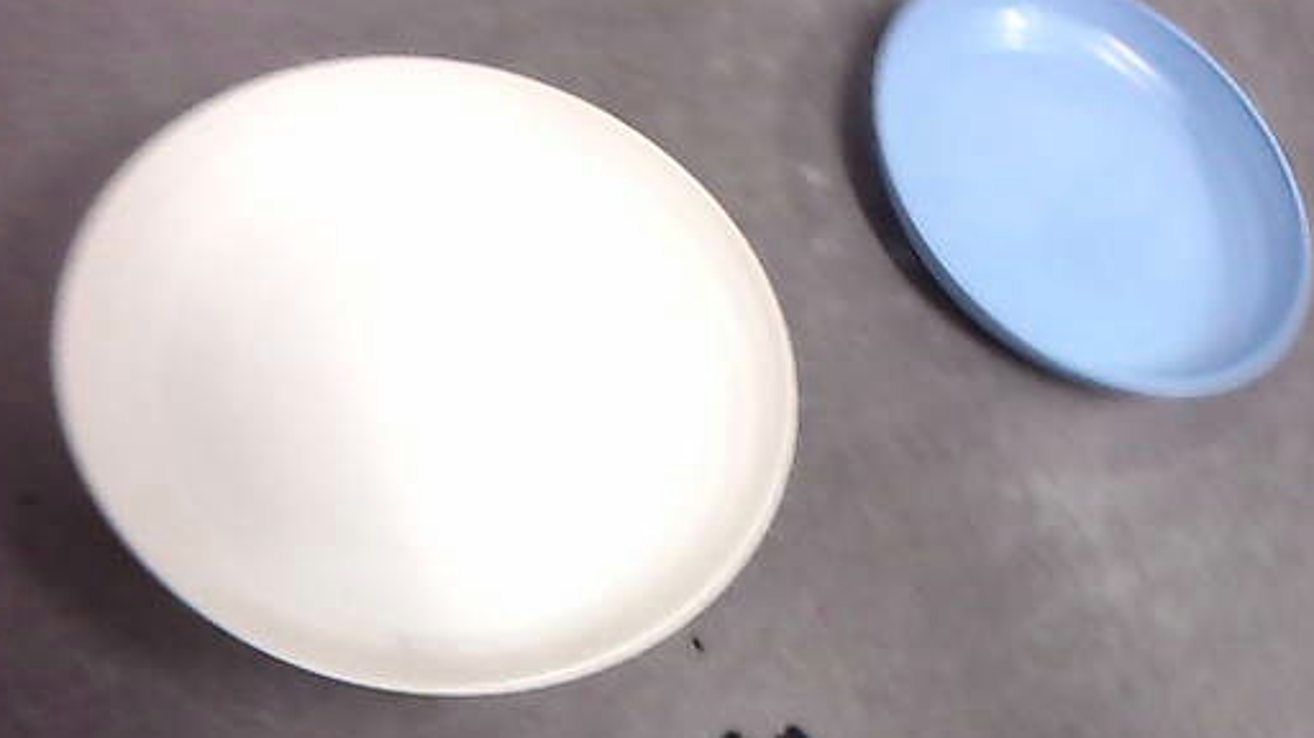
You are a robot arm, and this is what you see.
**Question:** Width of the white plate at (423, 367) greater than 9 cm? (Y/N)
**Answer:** Y

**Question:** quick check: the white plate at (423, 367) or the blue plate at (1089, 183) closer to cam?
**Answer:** It's the white plate.

